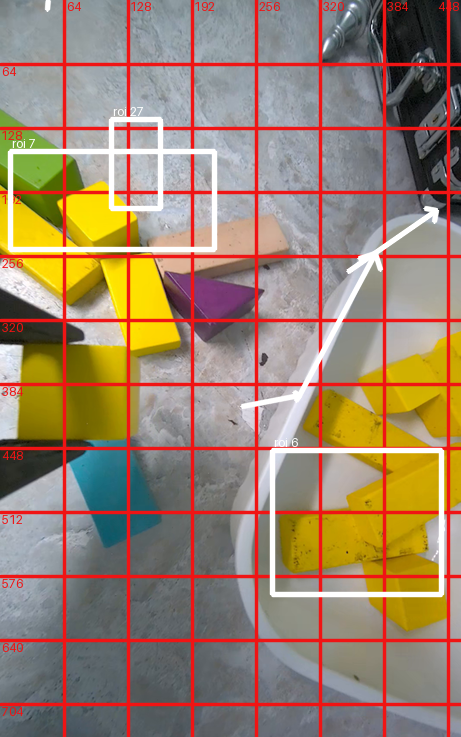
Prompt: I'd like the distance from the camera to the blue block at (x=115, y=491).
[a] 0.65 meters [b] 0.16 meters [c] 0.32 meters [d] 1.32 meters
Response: b

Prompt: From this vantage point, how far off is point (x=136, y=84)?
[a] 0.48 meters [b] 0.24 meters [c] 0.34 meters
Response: b

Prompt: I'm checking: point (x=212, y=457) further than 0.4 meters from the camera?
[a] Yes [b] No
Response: b

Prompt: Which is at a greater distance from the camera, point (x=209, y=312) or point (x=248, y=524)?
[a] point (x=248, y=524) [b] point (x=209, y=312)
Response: b

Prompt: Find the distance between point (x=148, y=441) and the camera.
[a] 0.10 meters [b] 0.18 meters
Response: b

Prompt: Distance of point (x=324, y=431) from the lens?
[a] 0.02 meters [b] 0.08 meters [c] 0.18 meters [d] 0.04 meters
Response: c

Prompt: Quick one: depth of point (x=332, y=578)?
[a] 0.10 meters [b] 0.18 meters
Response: b

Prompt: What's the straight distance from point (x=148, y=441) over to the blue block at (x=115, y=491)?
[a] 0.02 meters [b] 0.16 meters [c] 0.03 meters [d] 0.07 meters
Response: c

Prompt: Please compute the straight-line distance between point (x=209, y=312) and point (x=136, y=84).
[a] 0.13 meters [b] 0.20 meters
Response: b

